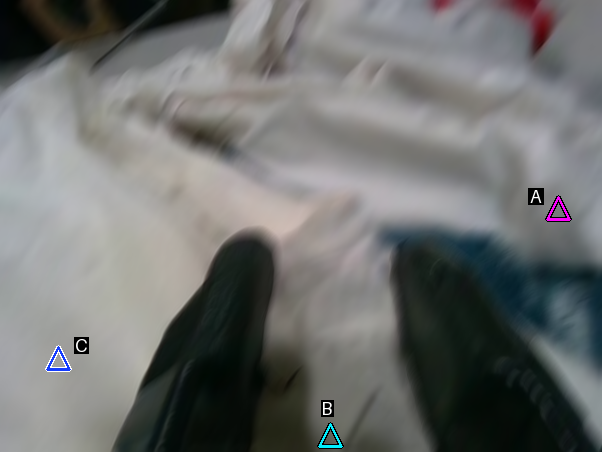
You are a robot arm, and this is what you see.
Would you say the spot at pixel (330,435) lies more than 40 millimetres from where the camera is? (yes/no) Yes
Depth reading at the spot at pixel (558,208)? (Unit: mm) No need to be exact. From the viewpoint of this photo, the spot at pixel (558,208) is 120 millimetres away.
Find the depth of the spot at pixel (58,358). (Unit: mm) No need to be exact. From where the picture was taken, the spot at pixel (58,358) is about 100 millimetres away.
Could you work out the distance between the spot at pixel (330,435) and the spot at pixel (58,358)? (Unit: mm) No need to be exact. The distance of the spot at pixel (330,435) from the spot at pixel (58,358) is about 75 millimetres.
